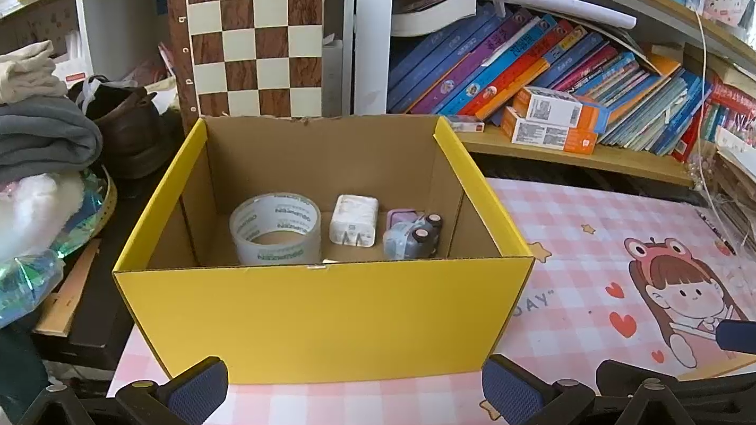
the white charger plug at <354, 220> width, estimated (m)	0.043
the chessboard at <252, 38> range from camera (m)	0.310
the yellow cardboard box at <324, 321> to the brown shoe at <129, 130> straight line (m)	0.305
